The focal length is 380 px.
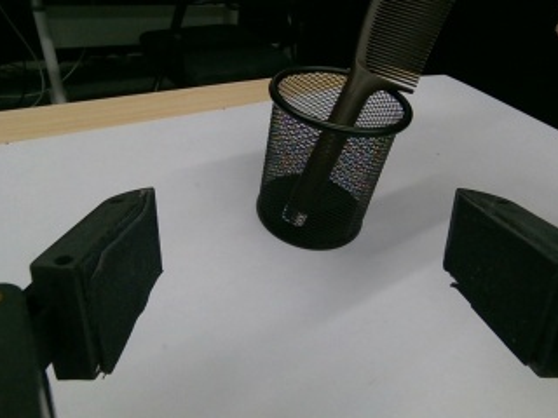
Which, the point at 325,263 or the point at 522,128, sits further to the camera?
the point at 522,128

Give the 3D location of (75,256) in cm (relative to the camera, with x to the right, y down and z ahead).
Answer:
(-3.7, 0.9, 6.9)

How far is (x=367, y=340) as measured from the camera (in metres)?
0.22

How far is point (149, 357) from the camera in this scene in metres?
0.19

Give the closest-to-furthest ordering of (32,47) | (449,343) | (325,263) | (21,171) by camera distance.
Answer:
(449,343), (325,263), (21,171), (32,47)

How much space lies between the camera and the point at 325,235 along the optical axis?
26.4 cm

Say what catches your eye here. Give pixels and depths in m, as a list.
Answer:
- cup (332, 175): 0.230 m

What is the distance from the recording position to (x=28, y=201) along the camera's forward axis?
0.26 metres

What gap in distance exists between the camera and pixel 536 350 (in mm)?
74

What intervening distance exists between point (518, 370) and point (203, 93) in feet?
1.37

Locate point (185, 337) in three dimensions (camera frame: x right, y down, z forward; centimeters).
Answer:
(-5.1, 7.0, 20.4)

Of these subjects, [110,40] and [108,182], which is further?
[110,40]

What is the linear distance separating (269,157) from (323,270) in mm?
84

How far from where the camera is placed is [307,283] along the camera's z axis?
0.24m

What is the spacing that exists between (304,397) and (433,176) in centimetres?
25.6

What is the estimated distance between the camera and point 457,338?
231 mm

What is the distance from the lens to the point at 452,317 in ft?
0.80

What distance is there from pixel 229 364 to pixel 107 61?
2087 mm
